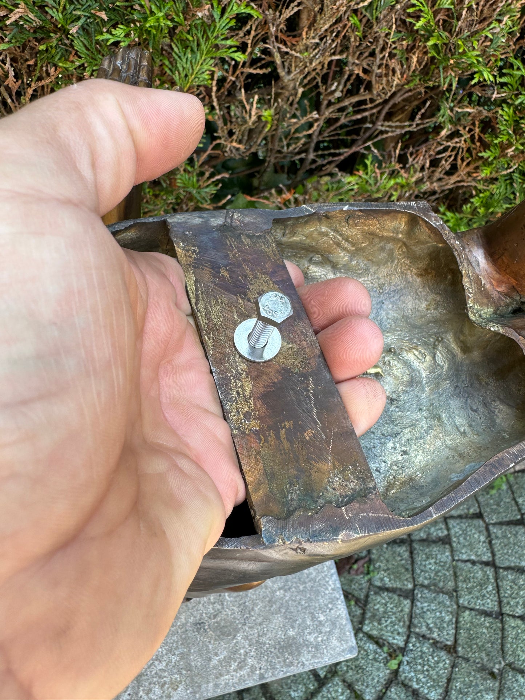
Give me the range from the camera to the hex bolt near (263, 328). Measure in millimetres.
Around 279 mm.

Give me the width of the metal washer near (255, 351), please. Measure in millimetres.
Roughly 17 mm.

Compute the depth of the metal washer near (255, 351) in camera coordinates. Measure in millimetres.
About 292 mm.

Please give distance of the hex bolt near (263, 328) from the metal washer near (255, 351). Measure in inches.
About 0.6 in apart.

